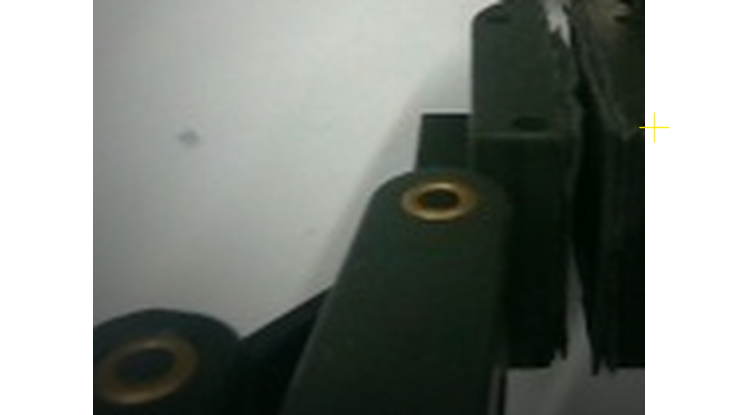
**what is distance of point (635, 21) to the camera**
9.0 centimeters

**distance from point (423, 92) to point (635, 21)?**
3.3 centimeters

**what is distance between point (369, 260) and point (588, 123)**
2.9 centimeters

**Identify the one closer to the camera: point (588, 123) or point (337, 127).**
Point (588, 123)

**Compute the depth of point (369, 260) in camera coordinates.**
6.8 centimeters

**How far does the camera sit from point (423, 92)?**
11.5 centimeters

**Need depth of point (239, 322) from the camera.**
10.8 centimeters

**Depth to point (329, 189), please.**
11.2 centimeters

